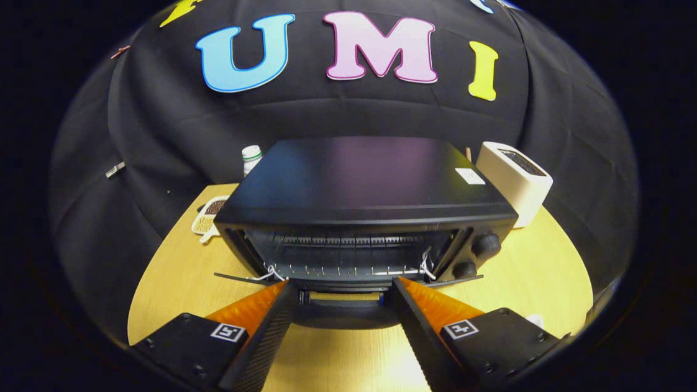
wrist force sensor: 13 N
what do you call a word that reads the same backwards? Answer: a palindrome
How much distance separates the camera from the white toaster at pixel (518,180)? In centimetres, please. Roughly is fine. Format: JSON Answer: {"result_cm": 33}
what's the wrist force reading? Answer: The wrist force sensor reads 13 N.
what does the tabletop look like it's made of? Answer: It looks like light-colored wood or a wood-effect laminate.
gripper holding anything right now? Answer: nothing clearly held
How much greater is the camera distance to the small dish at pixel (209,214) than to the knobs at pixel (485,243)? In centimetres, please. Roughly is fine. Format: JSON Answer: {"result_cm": 25}
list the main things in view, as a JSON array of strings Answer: ["black toaster oven", "white toaster-like appliance", "white dish", "white bottle or container", "wooden table", "black curtain", "colored letters", "gripper fingers"]
